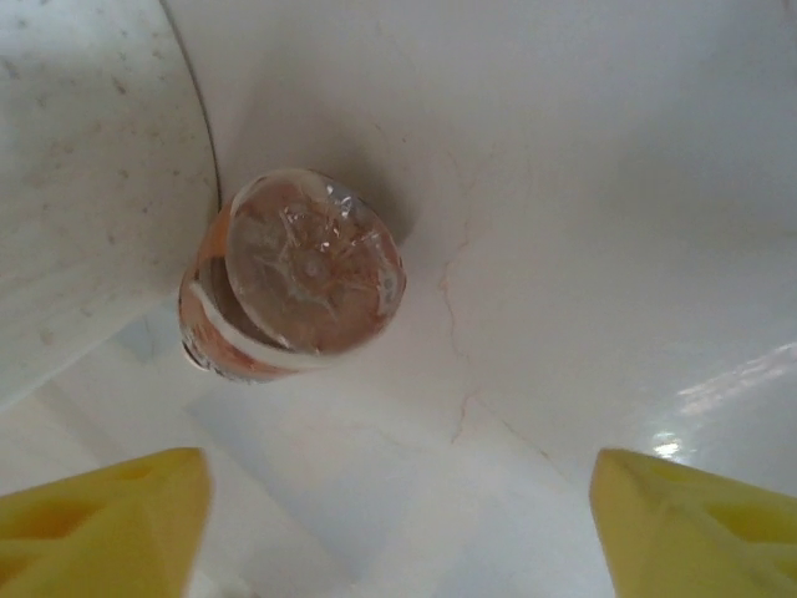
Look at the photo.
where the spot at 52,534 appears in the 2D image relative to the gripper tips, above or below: Below
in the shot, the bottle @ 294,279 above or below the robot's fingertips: Above
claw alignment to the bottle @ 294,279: Left: 3.0 cm and up: 1.7 cm
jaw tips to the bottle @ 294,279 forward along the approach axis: 5.3 cm
